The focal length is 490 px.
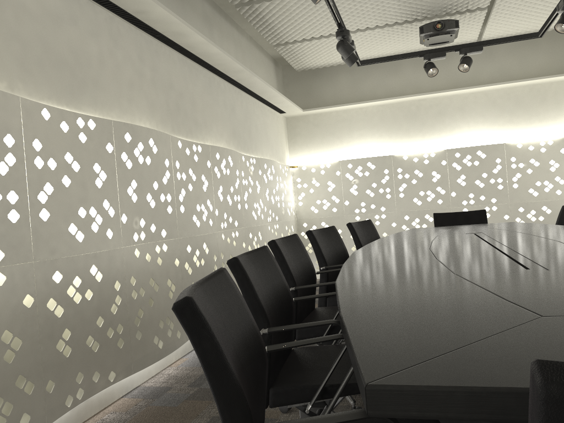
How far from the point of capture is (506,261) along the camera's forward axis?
63.3 inches

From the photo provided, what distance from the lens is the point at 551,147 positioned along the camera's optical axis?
5.15 metres

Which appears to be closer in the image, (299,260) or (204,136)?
(299,260)

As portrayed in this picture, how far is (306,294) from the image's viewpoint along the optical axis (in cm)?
236

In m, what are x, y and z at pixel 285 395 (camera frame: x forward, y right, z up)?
(1.40, 0.01, -0.53)

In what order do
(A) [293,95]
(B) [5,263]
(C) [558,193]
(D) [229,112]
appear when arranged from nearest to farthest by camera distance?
(B) [5,263] < (D) [229,112] < (C) [558,193] < (A) [293,95]

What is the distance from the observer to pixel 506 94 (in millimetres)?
5380

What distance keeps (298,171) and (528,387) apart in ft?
17.7

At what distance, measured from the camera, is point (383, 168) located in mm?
5618

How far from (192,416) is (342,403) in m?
0.67

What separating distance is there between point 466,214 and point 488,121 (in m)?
1.92

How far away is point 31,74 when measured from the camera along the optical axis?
2.06 meters

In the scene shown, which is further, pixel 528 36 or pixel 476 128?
pixel 476 128

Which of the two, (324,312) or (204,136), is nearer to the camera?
(324,312)

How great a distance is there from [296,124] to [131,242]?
12.5 feet

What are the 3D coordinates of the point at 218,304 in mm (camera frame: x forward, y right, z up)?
(1010, -132, -193)

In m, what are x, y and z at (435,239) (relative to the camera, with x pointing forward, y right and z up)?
(2.63, 0.83, -0.15)

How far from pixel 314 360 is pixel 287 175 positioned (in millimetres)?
4240

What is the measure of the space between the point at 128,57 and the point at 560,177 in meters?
4.49

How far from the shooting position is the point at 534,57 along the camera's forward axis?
5.29m

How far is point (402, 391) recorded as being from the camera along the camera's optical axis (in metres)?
0.60

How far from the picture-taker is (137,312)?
2.57m

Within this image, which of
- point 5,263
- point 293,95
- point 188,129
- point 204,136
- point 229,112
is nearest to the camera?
point 5,263
